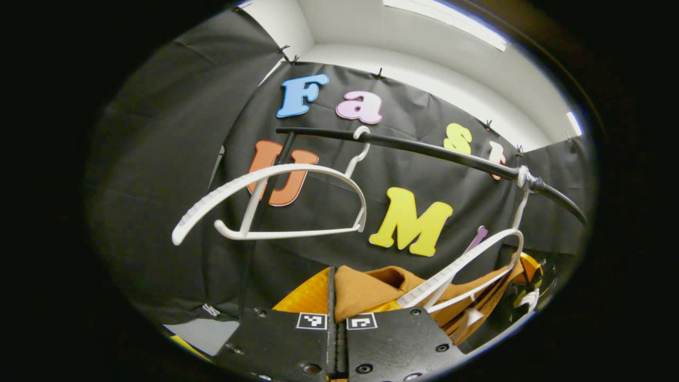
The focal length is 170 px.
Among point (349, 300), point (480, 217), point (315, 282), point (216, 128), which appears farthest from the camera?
point (480, 217)

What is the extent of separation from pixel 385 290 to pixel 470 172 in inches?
34.04

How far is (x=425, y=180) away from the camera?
2.235 feet

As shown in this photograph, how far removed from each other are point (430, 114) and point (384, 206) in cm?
59.6

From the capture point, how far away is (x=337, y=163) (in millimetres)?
693

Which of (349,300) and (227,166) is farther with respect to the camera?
(227,166)

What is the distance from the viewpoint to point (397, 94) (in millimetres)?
735

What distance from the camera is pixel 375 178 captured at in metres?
0.683

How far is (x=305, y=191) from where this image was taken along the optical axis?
669 millimetres

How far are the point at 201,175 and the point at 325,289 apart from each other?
2.617 ft

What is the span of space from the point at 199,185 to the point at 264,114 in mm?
494

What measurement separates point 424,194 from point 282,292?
2.780ft

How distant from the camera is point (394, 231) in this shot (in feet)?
2.193

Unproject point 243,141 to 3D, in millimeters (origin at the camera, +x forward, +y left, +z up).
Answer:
(675, 469, 282)

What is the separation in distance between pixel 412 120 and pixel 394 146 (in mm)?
667

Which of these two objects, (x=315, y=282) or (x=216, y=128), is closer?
(x=315, y=282)

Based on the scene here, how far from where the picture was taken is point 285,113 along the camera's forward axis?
0.700m

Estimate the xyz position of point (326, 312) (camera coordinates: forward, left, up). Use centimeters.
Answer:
(7.4, 0.9, -7.5)

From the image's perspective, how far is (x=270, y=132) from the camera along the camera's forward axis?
70.0 cm

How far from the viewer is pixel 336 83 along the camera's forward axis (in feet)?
2.411

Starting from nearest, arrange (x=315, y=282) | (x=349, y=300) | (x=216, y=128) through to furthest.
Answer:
(x=349, y=300) → (x=315, y=282) → (x=216, y=128)

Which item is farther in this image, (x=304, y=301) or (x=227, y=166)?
(x=227, y=166)

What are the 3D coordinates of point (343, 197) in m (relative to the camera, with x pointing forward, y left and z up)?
(0.668, -0.003, -0.013)
